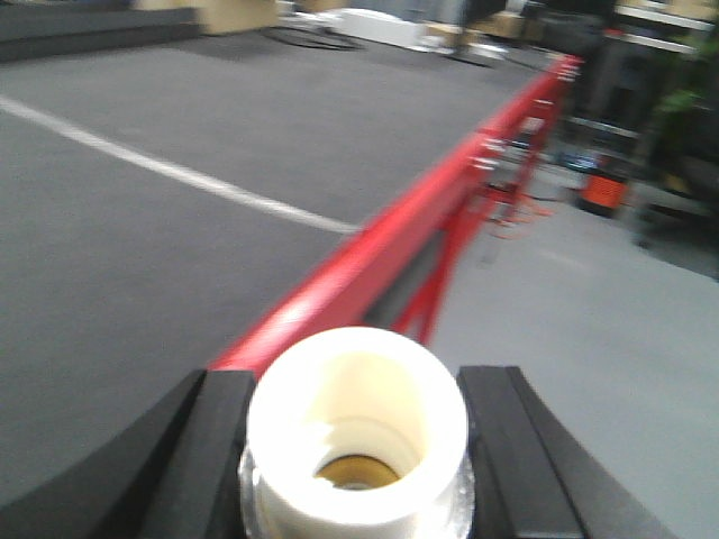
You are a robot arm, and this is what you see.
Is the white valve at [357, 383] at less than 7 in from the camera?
yes

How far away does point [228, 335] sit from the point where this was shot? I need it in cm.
47.9 cm

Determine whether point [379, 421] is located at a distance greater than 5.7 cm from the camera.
yes

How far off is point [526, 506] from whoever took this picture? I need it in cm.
7.7 cm

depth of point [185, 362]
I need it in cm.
44.6 cm

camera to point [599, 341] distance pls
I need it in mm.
2295 mm

